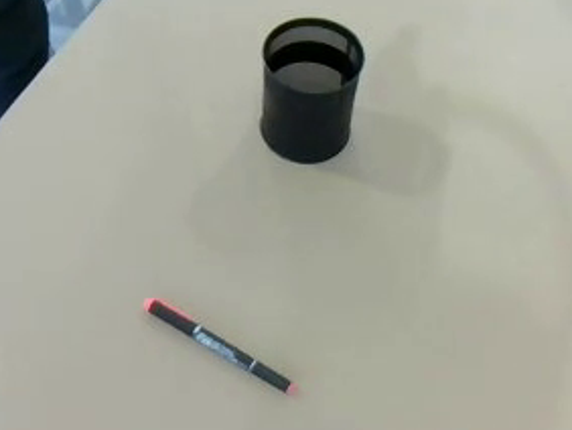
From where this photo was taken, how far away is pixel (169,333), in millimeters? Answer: Looks like 572 mm.
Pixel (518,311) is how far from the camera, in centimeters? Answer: 59.9 cm, roughly.
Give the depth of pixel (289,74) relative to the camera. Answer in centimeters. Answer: Maybe 64.0 cm.
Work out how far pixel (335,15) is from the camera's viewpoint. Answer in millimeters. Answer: 751 mm or so.
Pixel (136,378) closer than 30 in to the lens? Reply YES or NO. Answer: YES
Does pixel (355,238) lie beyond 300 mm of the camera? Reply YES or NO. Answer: YES
